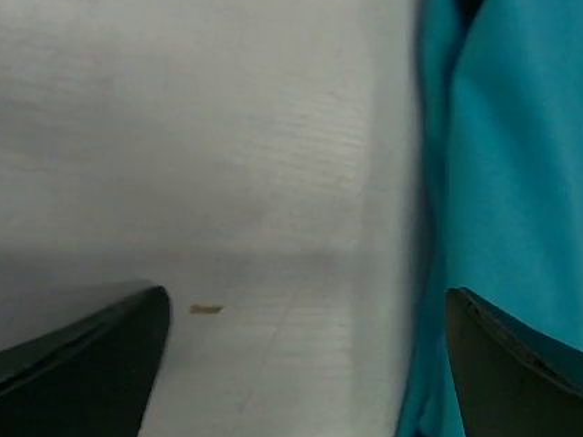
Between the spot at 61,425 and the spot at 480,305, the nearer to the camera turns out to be the spot at 61,425.
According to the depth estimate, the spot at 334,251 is nineteen centimetres from the camera.
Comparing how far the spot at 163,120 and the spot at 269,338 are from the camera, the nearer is the spot at 163,120.
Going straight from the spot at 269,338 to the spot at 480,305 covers eight centimetres.
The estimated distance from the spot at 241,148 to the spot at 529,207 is eleven centimetres.
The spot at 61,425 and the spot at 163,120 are eight centimetres apart.
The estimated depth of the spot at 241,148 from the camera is sixteen centimetres.
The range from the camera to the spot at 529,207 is twenty centimetres.
